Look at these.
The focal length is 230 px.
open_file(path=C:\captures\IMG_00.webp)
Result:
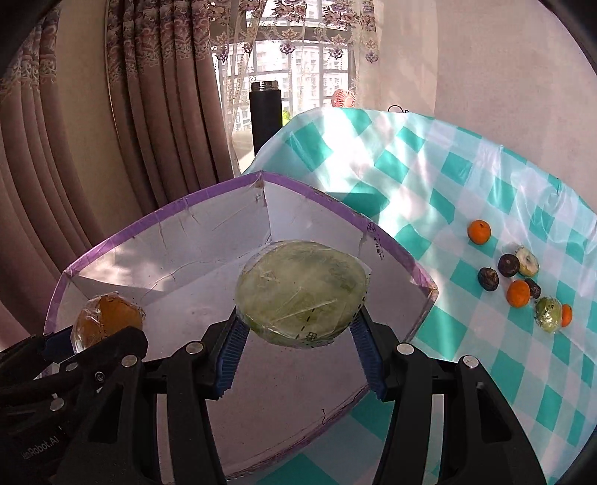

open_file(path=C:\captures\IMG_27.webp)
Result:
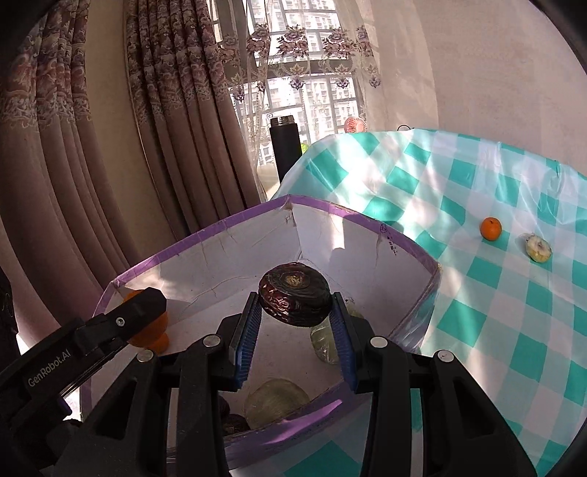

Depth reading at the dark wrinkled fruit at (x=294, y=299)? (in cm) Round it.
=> approximately 11 centimetres
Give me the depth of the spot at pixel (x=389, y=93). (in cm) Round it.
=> approximately 85 centimetres
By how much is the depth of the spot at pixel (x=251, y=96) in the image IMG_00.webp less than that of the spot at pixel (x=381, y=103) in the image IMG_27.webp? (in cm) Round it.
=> 55 centimetres
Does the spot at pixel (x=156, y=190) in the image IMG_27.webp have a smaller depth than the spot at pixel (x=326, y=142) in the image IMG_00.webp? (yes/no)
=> no
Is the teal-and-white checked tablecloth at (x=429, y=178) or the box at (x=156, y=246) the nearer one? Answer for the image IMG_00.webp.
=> the box
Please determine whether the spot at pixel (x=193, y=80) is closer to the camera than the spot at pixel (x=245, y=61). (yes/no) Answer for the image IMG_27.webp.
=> yes
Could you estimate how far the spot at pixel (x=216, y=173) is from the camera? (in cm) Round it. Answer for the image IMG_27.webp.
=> approximately 74 centimetres
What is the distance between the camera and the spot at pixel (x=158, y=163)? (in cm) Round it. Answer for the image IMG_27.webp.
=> approximately 67 centimetres
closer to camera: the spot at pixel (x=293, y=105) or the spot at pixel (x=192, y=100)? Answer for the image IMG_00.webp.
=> the spot at pixel (x=192, y=100)
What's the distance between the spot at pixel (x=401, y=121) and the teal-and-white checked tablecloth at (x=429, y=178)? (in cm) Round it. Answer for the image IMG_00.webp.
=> approximately 15 centimetres
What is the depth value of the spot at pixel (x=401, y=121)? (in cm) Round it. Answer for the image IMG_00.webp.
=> approximately 41 centimetres
